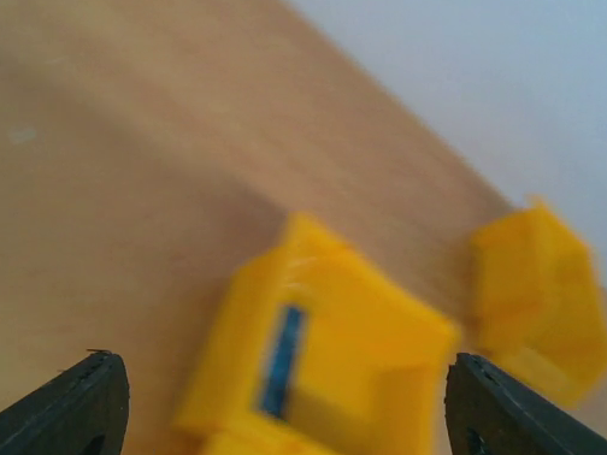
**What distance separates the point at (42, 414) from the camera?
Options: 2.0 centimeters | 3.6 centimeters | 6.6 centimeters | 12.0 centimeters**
6.6 centimeters

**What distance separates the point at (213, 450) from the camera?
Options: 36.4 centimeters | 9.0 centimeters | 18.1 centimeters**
18.1 centimeters

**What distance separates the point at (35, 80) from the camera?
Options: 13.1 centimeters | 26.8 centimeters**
26.8 centimeters

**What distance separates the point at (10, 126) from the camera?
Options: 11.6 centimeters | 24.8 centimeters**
24.8 centimeters

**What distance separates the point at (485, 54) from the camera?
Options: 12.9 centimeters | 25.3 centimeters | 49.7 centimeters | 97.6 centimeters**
49.7 centimeters

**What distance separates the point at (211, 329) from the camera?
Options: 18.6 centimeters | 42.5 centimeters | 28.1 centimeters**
28.1 centimeters

